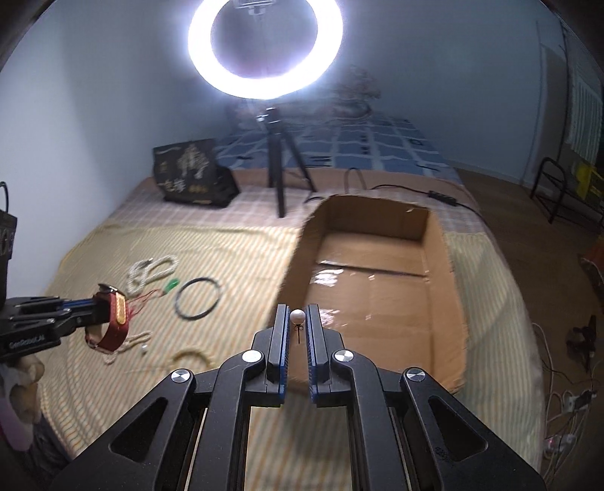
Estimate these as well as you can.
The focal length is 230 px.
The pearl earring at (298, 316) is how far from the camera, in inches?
4.9 in
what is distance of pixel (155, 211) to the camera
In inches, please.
19.8 in
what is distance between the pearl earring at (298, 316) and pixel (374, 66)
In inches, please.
64.5 in
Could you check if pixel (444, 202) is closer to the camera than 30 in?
yep
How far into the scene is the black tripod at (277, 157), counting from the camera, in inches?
15.8 in
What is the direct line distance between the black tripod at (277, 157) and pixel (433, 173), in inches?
18.6 in
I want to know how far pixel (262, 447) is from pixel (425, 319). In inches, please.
8.8 in
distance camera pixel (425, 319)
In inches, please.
9.2 in
